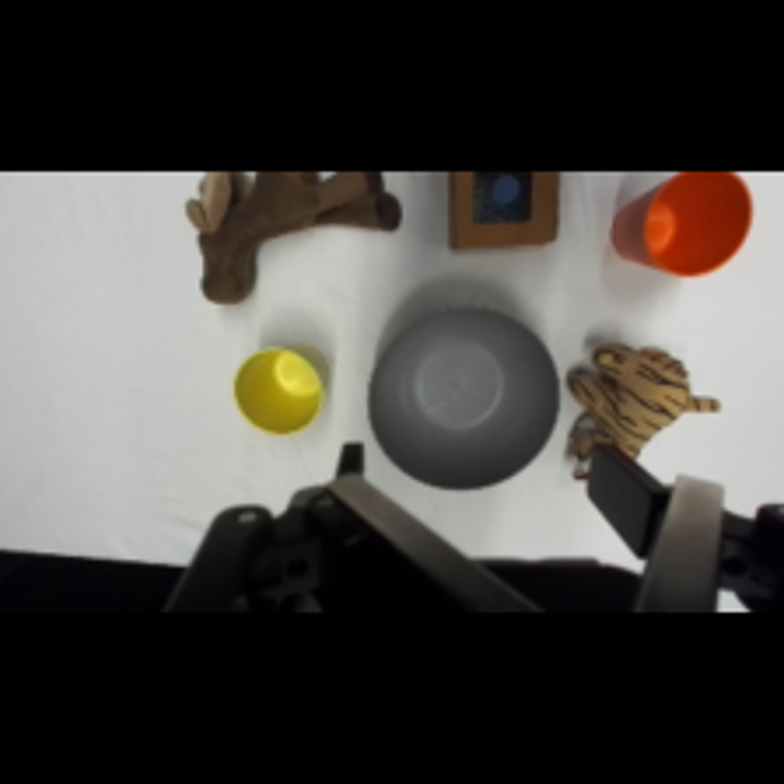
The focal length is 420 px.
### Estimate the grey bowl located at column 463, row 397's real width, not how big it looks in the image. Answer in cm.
17.5 centimetres

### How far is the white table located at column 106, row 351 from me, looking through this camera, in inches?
17.8 inches

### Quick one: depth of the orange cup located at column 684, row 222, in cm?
38.7 centimetres

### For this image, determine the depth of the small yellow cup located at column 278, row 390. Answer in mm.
444 millimetres

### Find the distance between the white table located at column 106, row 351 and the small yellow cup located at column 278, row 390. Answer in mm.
190 millimetres

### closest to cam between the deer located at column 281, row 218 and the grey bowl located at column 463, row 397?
the deer

